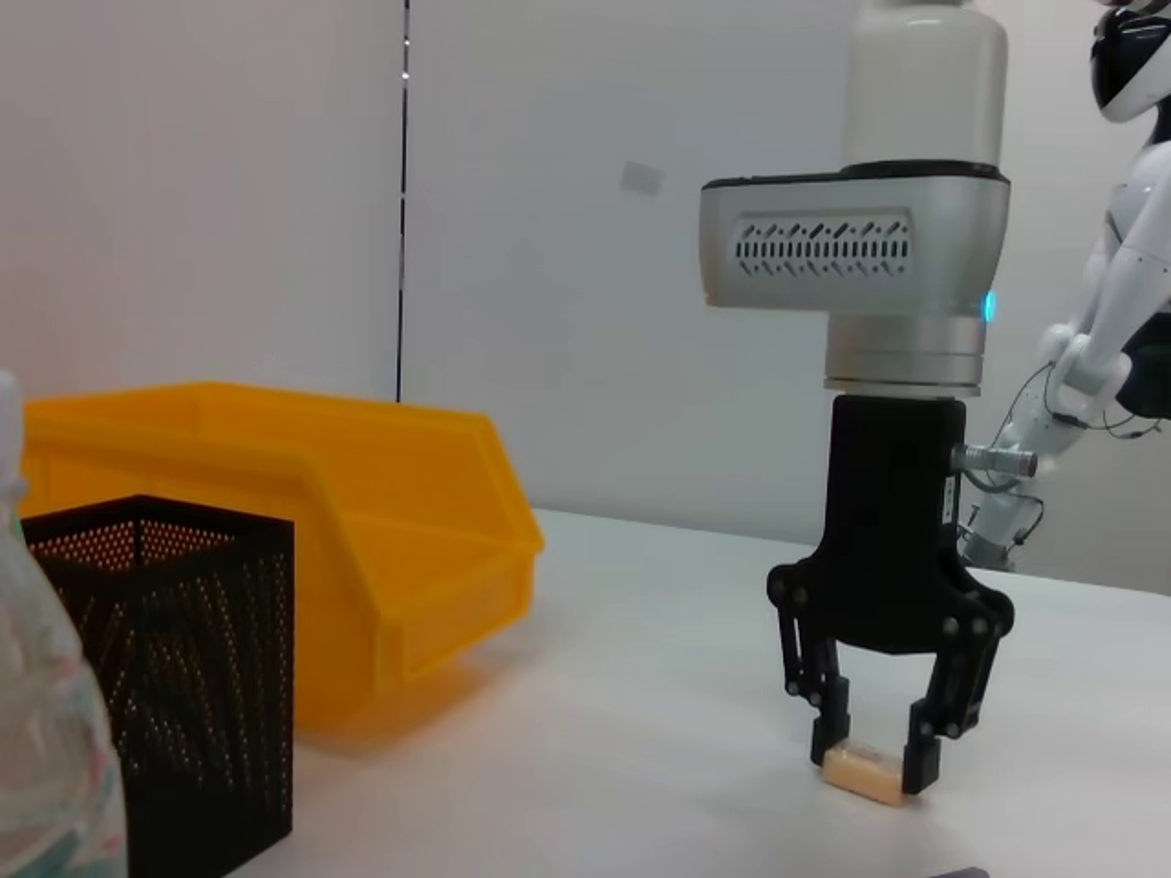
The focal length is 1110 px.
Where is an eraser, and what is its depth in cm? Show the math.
Pixel: (862, 774)
Endpoints: (823, 757), (901, 785)
Apparent span = √((901 - 823)² + (785 - 757)²) = 83 px
Physical span ≈ 3.0 cm
Depth = focal length · physical span / apparent span = 1110 · 3.0 / 83 = 40.1 cm
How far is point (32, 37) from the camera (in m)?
0.55
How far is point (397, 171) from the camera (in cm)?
87.7
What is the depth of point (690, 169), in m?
0.82
